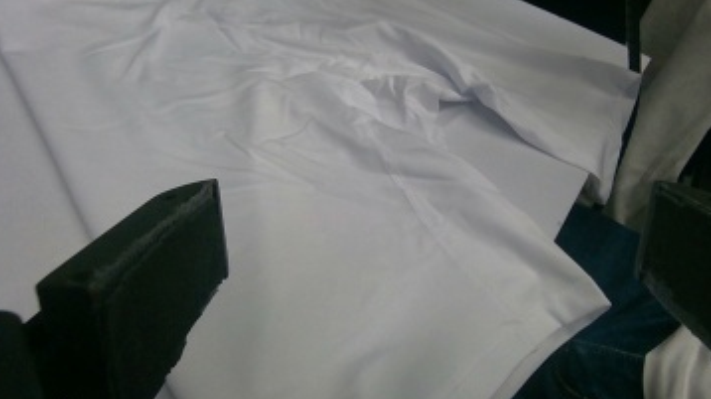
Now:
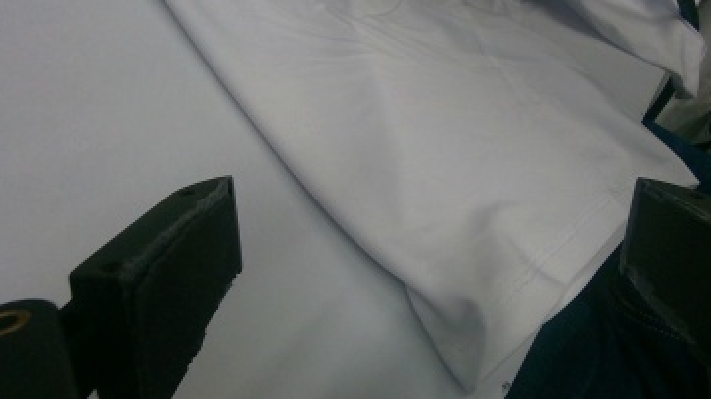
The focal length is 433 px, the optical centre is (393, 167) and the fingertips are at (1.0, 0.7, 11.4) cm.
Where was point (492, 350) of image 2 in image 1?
out of view
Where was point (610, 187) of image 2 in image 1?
[513, 317]
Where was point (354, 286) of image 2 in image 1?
out of view
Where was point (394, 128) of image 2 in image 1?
[270, 268]
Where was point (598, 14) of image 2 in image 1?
[516, 121]
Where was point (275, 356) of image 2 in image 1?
out of view
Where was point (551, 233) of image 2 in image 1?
[438, 378]
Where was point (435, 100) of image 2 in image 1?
[325, 230]
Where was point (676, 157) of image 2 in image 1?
[586, 276]
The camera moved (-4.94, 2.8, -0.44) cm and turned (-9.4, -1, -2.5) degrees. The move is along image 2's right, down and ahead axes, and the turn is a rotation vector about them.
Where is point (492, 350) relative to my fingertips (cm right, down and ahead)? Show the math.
Same point in image 1: out of view, so can't triangulate
Estimated depth ≈ 14.5 cm
Right of the camera = (x − centre x) × depth / focal length = (492 − 393) × 14.5 / 433 = 3.3 cm
Down from the camera = (y − centre y) × depth / focal length = (350 − 167) × 14.5 / 433 = 6.1 cm
From the fingertips = (right, down, depth) − fingertips = (3.3, 6.1, 14.5) − (1.0, 0.7, 11.4) = (2.3, 5.4, 3.1) cm
If I closed now, would that point be between the fingertips? no
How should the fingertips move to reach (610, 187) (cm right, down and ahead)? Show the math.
Same point in image 1: (513, 317)
Lens distortion: small
With the camera's turn undone = (513, 317) rotated by (9.4, 1, 2.5) degrees = (511, 247)
Shift in x = 511 − 610 = -99 px
Pixels from centre = 511 − 393 = 118 px
Depth = (focal length × move right − pixels from centre × move ahead) / shift = (433 × (-4.94) − 118 × (-0.44)) / (-99) = (-2139.02 − (-51.92)) / (-99) = -2087.1 / (-99) = 21.1 cm
Right of the camera = (x − centre x) × depth / focal length = (610 − 393) × 21.1 / 433 = 10.6 cm
Down from the camera = (y − centre y) × depth / focal length = (187 − 167) × 21.1 / 433 = 1.0 cm
From the fingertips = (right, down, depth) − fingertips = (10.6, 1.0, 21.1) − (1.0, 0.7, 11.4) = (9.6, 0.3, 9.7) cm
If I closed now, would that point be between the fingertips? no
